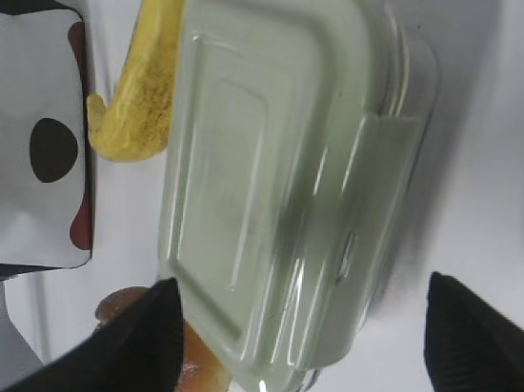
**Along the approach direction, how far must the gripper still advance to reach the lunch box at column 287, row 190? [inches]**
Roughly 1.2 in.

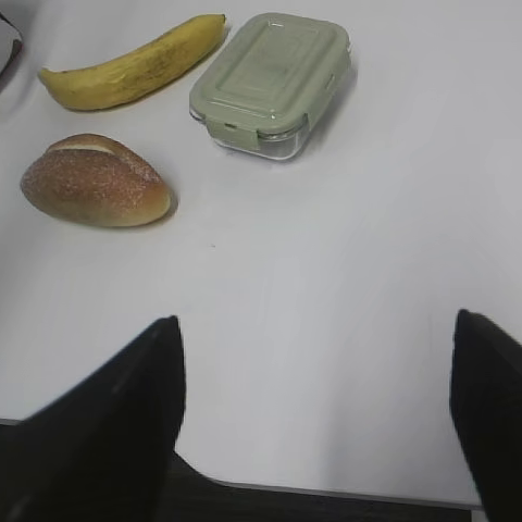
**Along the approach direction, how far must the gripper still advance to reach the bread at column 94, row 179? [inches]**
Roughly 10.8 in.

